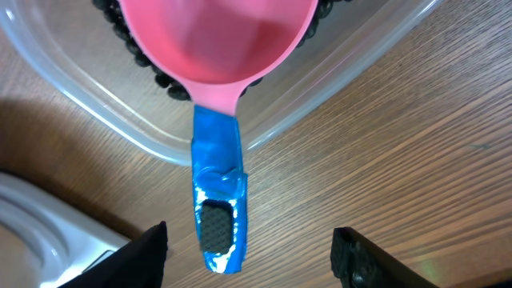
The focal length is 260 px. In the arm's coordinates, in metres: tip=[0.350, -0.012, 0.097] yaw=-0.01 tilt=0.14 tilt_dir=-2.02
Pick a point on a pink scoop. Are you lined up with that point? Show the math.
Pink scoop: at (216, 42)
Going straight down, the gripper lands at: (263, 113)
Offset right in the picture ≈ -0.019 m
Offset up in the picture ≈ 0.059 m
Picture right, in the arm's axes = (cos(yaw), sin(yaw)) = (cos(-0.01), sin(-0.01)) = (1.000, -0.010)
Picture up, in the arm's axes = (-sin(yaw), cos(yaw)) = (0.010, 1.000)
Move = offset right · picture right + offset up · picture up = -0.019 · (1.000, -0.010) + 0.059 · (0.010, 1.000) = (-0.018, 0.059) m
Goal = tip + move = (0.350, -0.012) + (-0.018, 0.059) = (0.332, 0.047) m
Distance to move = √((-0.018)² + 0.059²) = 0.062 m
Lined up (within 0.02 m)? 0.062 ≥ 0.02, so no
